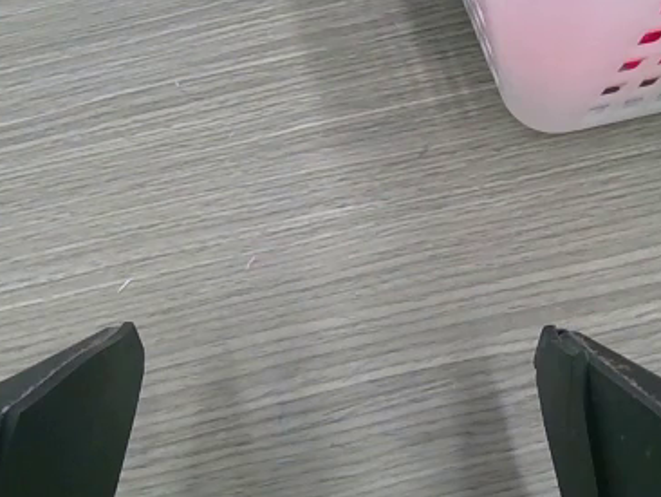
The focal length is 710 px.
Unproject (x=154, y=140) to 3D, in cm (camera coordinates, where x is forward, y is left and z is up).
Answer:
(24.3, 6.0, 3.7)

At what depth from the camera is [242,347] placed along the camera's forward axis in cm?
20.4

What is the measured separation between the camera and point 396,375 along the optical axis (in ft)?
0.644

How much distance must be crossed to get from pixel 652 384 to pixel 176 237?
0.503 feet

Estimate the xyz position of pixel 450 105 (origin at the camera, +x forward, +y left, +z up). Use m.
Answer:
(0.238, -0.040, 0.048)

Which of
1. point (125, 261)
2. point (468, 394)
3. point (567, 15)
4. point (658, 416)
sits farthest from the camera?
point (125, 261)

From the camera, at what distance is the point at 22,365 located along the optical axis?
8.21 inches

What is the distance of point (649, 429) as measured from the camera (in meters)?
0.098

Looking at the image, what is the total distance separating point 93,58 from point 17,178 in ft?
0.177

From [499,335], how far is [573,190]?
0.055 m

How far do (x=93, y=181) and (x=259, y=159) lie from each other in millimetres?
56

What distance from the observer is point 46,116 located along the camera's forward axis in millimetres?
252

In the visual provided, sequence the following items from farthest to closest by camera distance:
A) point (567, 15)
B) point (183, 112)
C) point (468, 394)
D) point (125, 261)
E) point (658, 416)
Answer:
1. point (183, 112)
2. point (125, 261)
3. point (468, 394)
4. point (567, 15)
5. point (658, 416)

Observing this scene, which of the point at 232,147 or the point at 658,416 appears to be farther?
the point at 232,147

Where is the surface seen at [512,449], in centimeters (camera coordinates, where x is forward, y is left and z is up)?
(18.4, -4.8, -5.3)

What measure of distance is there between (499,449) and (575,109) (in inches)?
3.91

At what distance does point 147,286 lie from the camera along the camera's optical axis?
0.217 metres

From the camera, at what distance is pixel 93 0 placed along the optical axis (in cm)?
27.7

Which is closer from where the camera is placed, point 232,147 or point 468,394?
point 468,394

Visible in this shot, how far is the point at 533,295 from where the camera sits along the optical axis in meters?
0.204

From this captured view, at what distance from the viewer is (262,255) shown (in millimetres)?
218

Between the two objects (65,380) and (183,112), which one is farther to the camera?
(183,112)

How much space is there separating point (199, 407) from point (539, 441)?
0.305 ft
